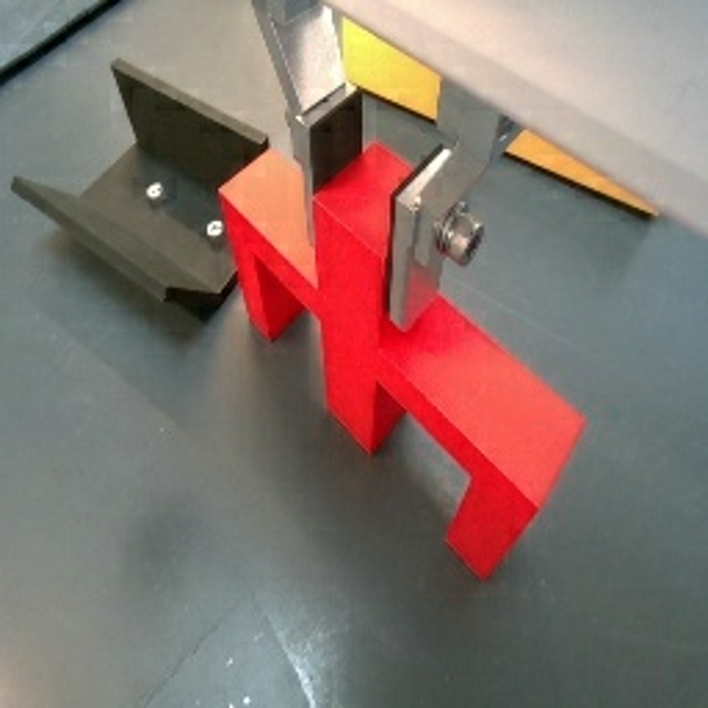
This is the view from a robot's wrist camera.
How long would a straight line from the point at [29, 452] to the point at [543, 316] be, in cm? Leave out the unit.
Answer:
27.3
the depth at the point at [529, 289], in cm? Leave out the unit.
Answer:
24.9
Report the depth value at the point at [499, 363]. Answer in cm. Leave out the unit.
Answer:
15.3
Is the point at [441, 172] in excess of 15 cm from the lens?
Answer:
no
Assess if the point at [192, 604] is at a larger distance from the camera than the point at [29, 452].
Answer:
no
